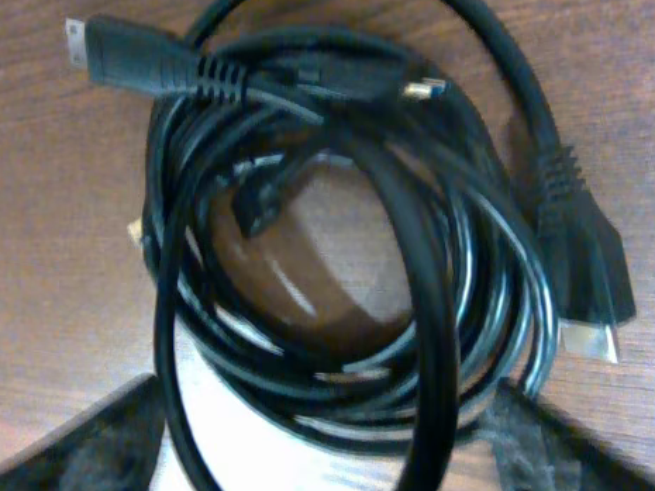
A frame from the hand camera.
depth reading for the larger gold-tipped plug at 590,294 (inches) ... 4.3
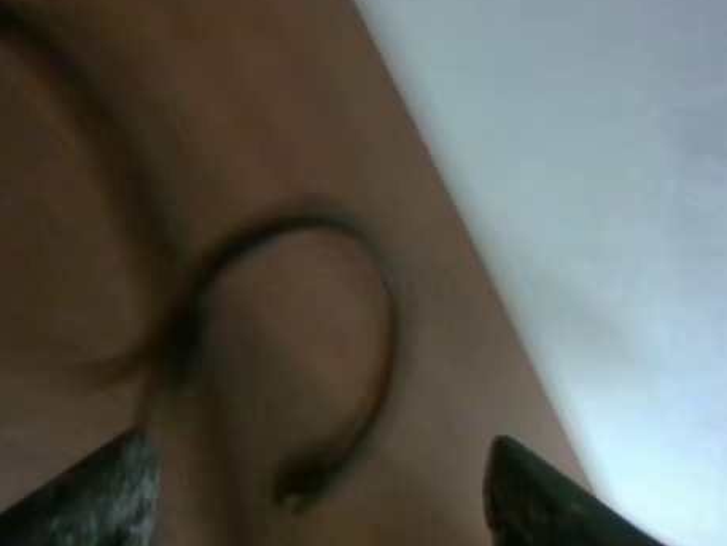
depth reading for the surface at 18,93 (inches) ... 5.2
